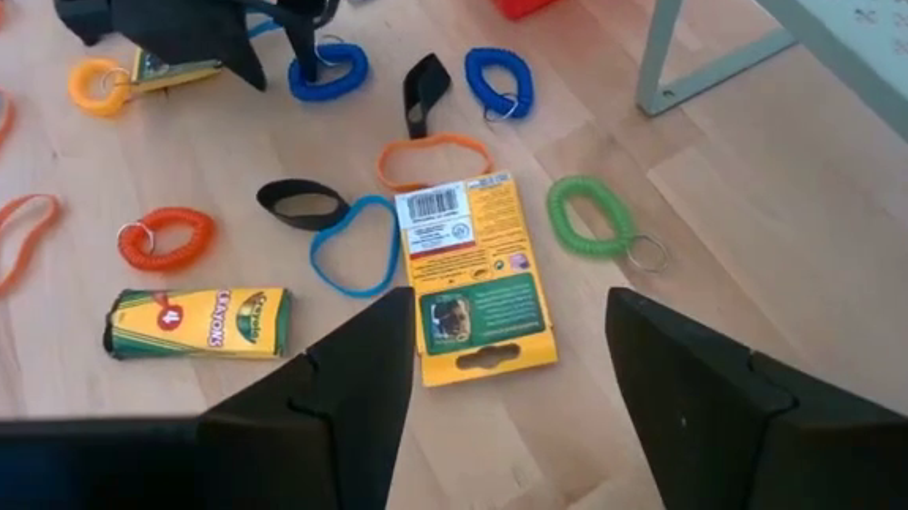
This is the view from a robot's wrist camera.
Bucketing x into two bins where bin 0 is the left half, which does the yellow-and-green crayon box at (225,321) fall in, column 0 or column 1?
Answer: column 0
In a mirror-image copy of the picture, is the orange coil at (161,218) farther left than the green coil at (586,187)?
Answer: no
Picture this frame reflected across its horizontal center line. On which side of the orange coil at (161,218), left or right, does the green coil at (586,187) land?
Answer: right
